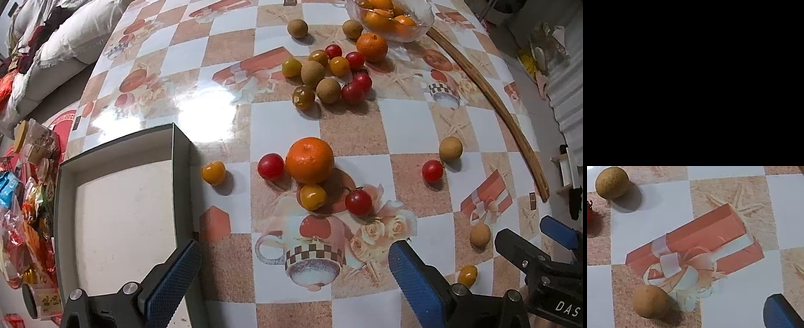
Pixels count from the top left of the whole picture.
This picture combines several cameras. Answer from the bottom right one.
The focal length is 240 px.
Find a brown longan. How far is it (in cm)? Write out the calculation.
Location: (650, 301)
Edge pixels: (632, 301), (669, 301)
Apparent size = 669 - 632 = 37 px
Actual size ~ 2.5 cm
Depth = focal length * actual size / apparent size = 240 * 2.5 / 37 = 16.2 cm
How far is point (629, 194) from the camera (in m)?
0.194
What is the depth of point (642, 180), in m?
0.196
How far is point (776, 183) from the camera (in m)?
0.182
